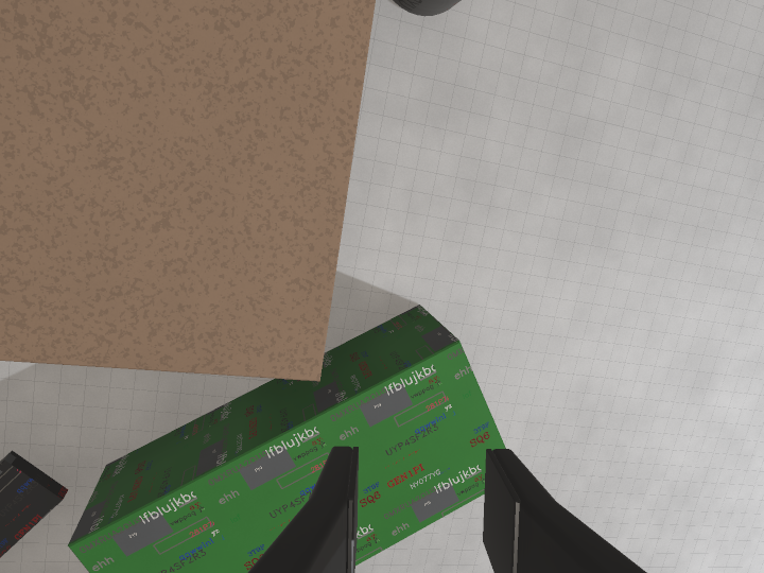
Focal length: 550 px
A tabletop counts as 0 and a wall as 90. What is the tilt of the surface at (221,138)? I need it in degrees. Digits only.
0
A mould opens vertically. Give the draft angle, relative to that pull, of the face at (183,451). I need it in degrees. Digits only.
0
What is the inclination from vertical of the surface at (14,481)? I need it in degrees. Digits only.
90
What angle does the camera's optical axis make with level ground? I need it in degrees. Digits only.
71
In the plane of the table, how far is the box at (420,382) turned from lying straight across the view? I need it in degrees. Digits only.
24
